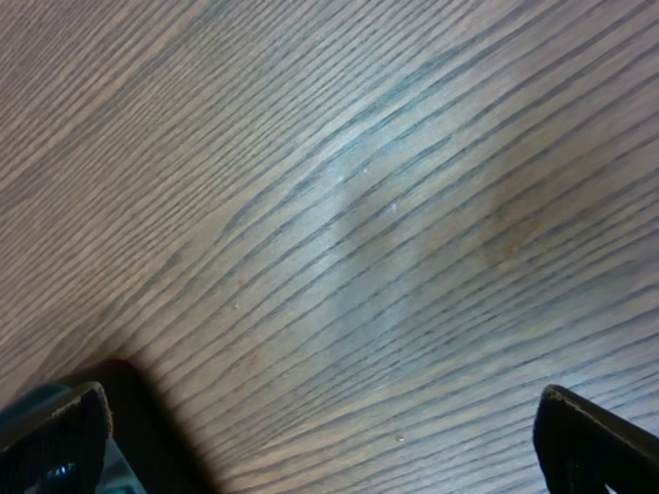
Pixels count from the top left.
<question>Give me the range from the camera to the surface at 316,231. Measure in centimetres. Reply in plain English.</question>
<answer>The camera sees the surface at 316,231 at a depth of 21.7 centimetres.</answer>
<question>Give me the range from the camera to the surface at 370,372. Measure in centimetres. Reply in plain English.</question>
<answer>The camera sees the surface at 370,372 at a depth of 22.4 centimetres.</answer>
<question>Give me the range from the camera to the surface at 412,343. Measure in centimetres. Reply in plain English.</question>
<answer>The camera sees the surface at 412,343 at a depth of 21.5 centimetres.</answer>
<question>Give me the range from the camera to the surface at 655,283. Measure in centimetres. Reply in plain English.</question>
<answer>The camera sees the surface at 655,283 at a depth of 18.4 centimetres.</answer>
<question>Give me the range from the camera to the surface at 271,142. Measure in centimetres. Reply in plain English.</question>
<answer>The camera sees the surface at 271,142 at a depth of 21.4 centimetres.</answer>
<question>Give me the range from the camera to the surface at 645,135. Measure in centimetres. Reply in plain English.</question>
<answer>The camera sees the surface at 645,135 at a depth of 17.5 centimetres.</answer>
